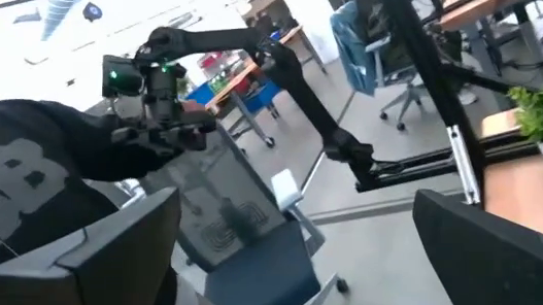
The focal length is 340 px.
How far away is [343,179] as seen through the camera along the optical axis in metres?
2.73

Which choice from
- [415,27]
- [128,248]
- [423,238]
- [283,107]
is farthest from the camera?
[283,107]

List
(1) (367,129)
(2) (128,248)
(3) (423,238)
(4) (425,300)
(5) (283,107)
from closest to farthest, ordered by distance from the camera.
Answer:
(2) (128,248) → (3) (423,238) → (4) (425,300) → (1) (367,129) → (5) (283,107)

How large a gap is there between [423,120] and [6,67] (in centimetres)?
409.9

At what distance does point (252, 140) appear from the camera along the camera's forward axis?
16.330 feet

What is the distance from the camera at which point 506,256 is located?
72 millimetres

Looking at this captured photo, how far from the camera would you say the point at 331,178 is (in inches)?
113.32

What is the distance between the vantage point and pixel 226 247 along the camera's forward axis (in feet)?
5.15

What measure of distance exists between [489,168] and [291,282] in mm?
768

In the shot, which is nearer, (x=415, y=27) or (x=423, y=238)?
(x=423, y=238)

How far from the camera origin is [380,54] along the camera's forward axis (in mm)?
2107

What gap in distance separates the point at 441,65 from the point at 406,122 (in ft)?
7.78

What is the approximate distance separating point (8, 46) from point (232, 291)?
355.5 cm

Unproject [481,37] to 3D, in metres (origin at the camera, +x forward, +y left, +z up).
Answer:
(1.648, -1.045, 0.571)

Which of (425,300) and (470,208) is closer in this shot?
(470,208)

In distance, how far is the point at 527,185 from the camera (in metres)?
0.58

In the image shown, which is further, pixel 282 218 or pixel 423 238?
pixel 282 218

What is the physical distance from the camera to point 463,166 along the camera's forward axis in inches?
25.00

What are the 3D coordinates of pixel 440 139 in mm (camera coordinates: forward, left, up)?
(2327, -1176, 90)

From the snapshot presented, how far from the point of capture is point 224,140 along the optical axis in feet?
4.66

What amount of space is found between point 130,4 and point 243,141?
94.00 inches

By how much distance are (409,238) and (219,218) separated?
40.37 inches

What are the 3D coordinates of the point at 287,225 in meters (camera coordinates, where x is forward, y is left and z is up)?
(1.524, -0.074, -0.328)
